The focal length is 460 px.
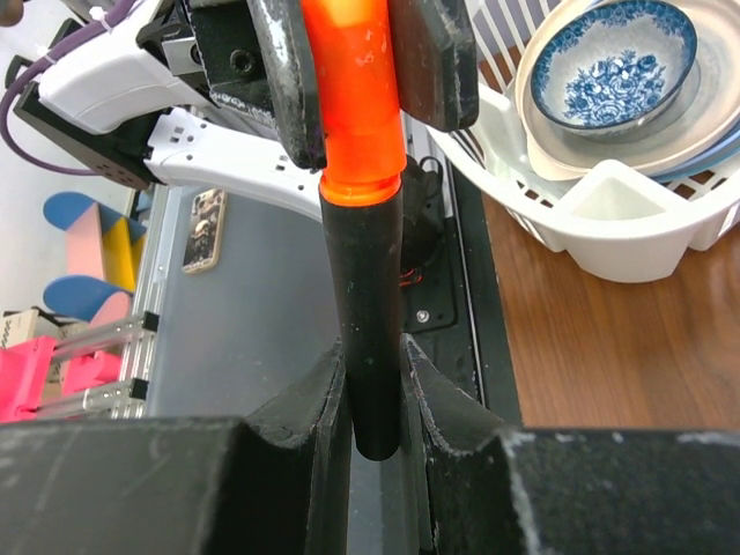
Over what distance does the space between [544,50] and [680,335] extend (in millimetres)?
270

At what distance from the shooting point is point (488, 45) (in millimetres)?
508

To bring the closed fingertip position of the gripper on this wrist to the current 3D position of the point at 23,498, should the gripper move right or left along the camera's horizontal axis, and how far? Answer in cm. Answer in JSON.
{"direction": "left", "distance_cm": 2.3}

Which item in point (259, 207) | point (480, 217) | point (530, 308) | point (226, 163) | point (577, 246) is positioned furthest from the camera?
point (259, 207)

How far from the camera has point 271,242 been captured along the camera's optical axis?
66.7 cm

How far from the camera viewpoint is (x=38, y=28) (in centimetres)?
216.5

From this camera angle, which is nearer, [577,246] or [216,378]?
[577,246]

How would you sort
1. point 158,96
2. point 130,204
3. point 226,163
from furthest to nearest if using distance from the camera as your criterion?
point 130,204 > point 226,163 > point 158,96

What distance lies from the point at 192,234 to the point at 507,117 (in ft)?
1.807

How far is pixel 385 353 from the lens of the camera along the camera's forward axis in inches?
4.13

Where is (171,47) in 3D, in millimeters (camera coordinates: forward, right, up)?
(223, -103, 117)

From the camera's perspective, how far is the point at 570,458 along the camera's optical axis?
0.032 metres

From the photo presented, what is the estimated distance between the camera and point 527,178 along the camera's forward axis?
1.601 ft

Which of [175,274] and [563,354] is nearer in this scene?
[563,354]

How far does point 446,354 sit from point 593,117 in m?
0.261

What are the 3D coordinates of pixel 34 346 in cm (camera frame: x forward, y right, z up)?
(82.4, -63.3, -11.3)

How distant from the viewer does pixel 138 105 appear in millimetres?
327

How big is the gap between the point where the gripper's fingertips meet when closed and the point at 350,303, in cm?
5.5

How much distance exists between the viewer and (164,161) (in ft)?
1.346

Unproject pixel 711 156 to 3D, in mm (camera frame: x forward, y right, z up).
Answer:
(356, 264, 101)

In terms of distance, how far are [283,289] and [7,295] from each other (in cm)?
195.1

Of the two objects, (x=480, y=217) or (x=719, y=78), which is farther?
(x=480, y=217)

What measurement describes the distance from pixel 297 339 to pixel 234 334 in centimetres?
11.7

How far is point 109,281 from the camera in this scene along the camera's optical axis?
1.758 metres

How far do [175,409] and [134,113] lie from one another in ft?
1.453

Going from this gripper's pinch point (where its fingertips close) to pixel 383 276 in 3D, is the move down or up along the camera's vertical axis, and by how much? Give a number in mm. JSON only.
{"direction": "up", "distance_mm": 19}

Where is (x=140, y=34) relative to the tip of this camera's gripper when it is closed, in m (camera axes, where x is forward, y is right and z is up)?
(0.111, -0.137, 0.163)
